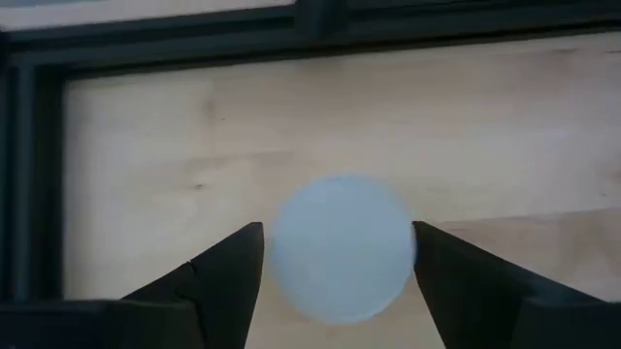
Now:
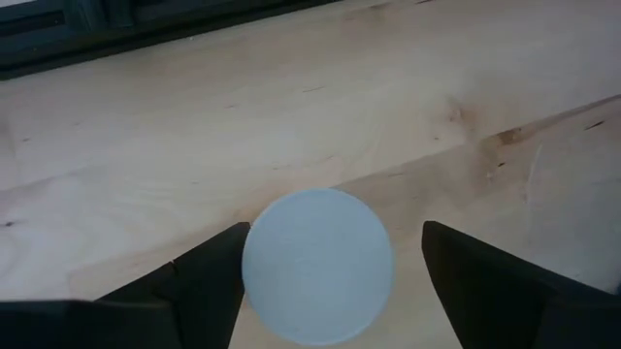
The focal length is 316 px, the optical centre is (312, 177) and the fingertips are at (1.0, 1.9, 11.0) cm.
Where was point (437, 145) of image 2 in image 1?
[602, 202]
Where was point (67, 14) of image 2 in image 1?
[296, 20]
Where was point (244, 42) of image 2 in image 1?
[425, 65]
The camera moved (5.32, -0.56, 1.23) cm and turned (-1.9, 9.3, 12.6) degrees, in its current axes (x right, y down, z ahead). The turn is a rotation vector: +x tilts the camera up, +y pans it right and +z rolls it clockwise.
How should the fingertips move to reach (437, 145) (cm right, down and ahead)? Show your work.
In image 1: (602, 202)
Lens distortion: small
Corrected for the turn = (602, 202) rotated by (1.9, -9.3, -12.6) degrees = (517, 138)
Disparity in x = 517 - 437 = 80 px
Pixels from centre = 517 - 312 = 205 px
Depth = (focal length * move right - pixels from centre * move ahead) / disparity = (316 * 5.32 - 205 * 1.23) / 80 = (1681.12 - 252.15) / 80 = 1428.97 / 80 = 17.9 cm
Right of the camera = (x - centre x) * depth / focal length = (437 - 312) * 17.9 / 316 = 7.1 cm
Down from the camera = (y - centre y) * depth / focal length = (145 - 177) * 17.9 / 316 = -1.8 cm
Offset = (right, down, depth) - fingertips = (7.1, -1.8, 17.9) - (1.0, 1.9, 11.0) = (6.1, -3.7, 6.9) cm
Would the fingertips close on that exact spot? no
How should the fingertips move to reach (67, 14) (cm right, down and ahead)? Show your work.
In image 1: (296, 20)
Lens distortion: small
Corrected for the turn = (296, 20) rotated by (1.9, -9.3, -12.6) degrees = (206, 15)
Disparity in x = 206 - 67 = 139 px
Pixels from centre = 206 - 312 = -106 px
Depth = (focal length * move right - pixels from centre * move ahead) / disparity = (316 * 5.32 - (-106) * 1.23) / 139 = (1681.12 - (-130.38)) / 139 = 1811.5 / 139 = 13.0 cm
Right of the camera ~ -10.2 cm
Down from the camera ~ -6.9 cm
Offset = (right, down, depth) - fingertips = (-10.2, -6.9, 13.0) - (1.0, 1.9, 11.0) = (-11.2, -8.8, 2.0) cm
Would the fingertips close on that exact spot? no
